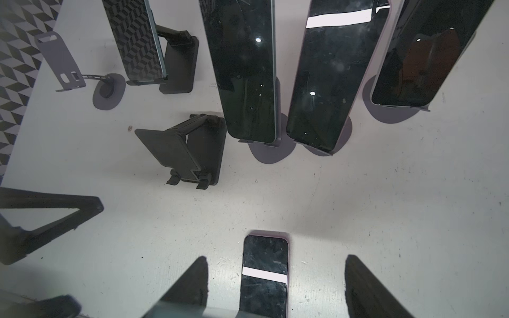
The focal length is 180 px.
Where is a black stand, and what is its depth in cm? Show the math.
Position in the image: (200, 173)
Edge pixels: (172, 185), (181, 123)
Apparent size = sqrt((181 - 172)^2 + (185 - 123)^2) = 63 px
True size: about 9.7 cm
Distance = focal length * true size / apparent size = 180 * 9.7 / 63 = 27.7 cm
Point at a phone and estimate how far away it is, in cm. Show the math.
Position in the image: (264, 283)
Edge pixels: (242, 275), (287, 278)
Apparent size = sqrt((287 - 242)^2 + (278 - 275)^2) = 45 px
True size: about 6.8 cm
Distance = focal length * true size / apparent size = 180 * 6.8 / 45 = 27.2 cm
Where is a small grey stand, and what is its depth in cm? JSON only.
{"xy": [110, 88], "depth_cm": 38.6}
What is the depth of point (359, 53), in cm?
16.8
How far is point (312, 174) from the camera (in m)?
0.278
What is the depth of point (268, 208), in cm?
28.2
